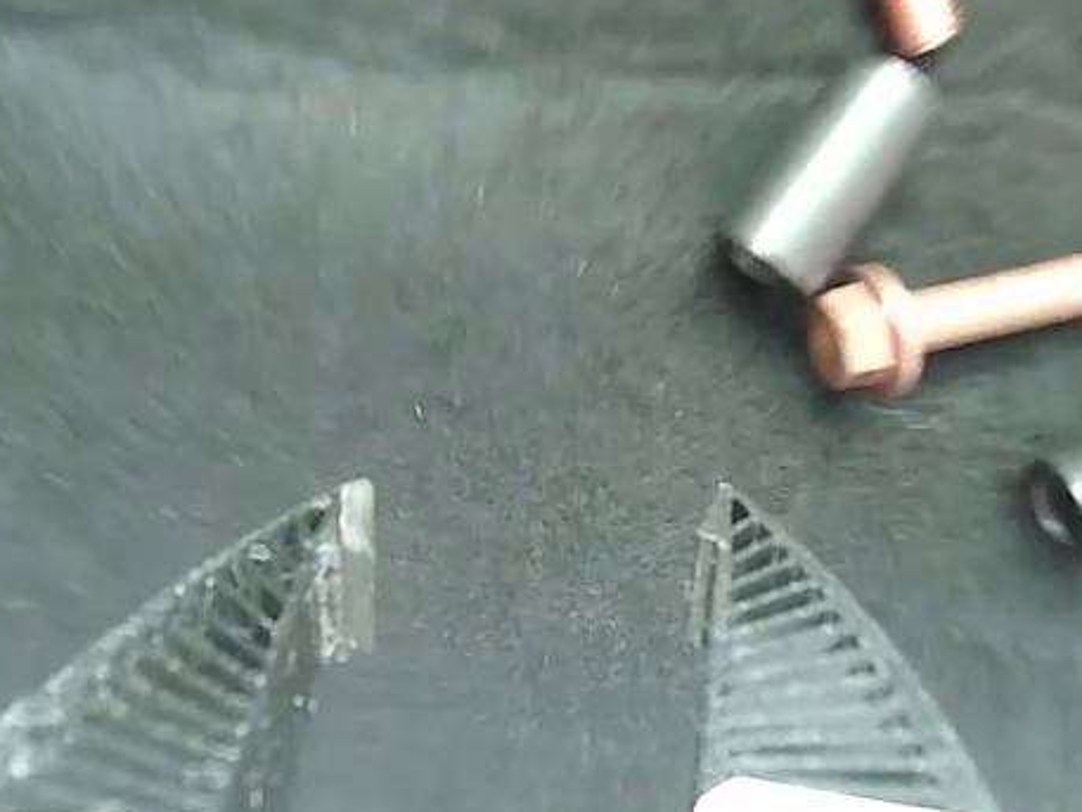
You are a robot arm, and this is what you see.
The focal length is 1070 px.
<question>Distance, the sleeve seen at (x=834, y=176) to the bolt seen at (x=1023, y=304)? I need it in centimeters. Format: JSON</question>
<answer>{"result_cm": 3.5}</answer>
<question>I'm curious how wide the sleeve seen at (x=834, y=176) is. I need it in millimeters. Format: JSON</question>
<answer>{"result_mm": 15}</answer>
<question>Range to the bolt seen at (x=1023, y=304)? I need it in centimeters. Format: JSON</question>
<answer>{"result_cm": 15.4}</answer>
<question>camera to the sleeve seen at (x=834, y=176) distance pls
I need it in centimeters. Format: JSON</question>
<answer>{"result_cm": 14.7}</answer>
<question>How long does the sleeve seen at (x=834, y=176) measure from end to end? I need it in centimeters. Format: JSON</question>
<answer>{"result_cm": 3.5}</answer>
